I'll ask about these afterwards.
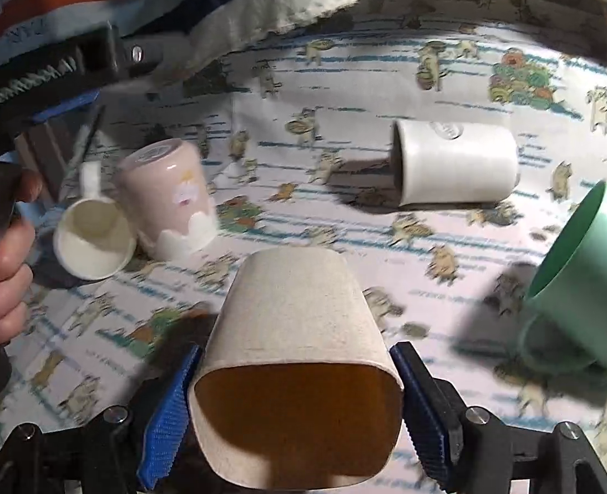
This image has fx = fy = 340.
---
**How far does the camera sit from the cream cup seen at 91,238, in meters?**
0.324 meters.

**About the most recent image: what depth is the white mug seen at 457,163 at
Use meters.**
0.263 meters.

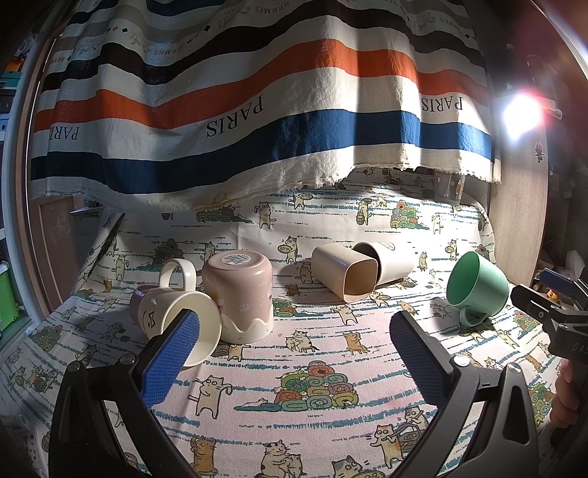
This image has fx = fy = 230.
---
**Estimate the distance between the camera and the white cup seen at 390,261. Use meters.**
0.356 meters.

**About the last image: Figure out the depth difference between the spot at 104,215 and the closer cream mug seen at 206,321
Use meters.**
0.114 meters.

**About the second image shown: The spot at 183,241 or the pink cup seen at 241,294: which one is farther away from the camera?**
The spot at 183,241.

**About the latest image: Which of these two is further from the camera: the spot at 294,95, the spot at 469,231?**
The spot at 469,231.

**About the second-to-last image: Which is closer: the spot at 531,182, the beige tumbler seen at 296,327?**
The beige tumbler seen at 296,327.

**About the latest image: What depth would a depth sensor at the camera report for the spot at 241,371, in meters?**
0.202 meters.

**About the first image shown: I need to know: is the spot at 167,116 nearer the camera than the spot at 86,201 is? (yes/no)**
No.

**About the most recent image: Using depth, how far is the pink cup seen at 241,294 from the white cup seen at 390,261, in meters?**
0.254 meters.

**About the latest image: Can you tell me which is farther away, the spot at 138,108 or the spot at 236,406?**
The spot at 138,108.

